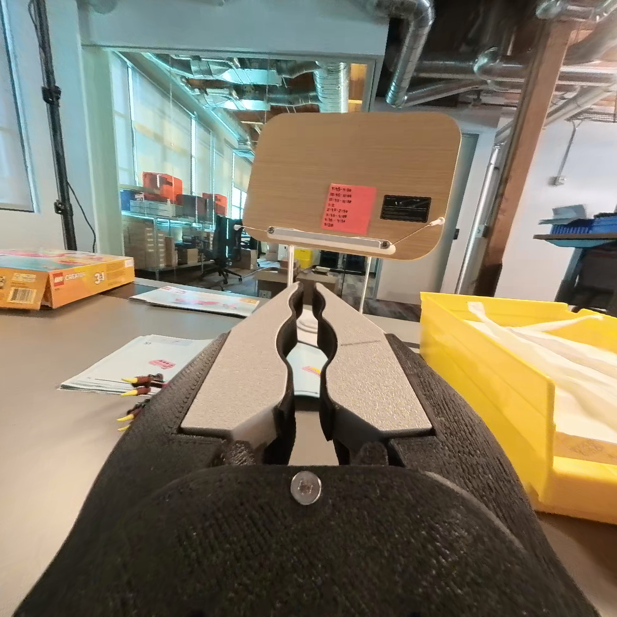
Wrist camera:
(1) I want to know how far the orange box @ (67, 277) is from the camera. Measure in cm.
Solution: 43
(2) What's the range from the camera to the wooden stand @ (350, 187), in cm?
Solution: 43
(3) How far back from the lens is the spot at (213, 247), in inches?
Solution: 153
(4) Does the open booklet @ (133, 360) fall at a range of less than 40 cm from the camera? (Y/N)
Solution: Y
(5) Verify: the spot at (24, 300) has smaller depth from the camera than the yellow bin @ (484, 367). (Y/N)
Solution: N
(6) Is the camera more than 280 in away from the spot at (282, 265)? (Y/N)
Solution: N
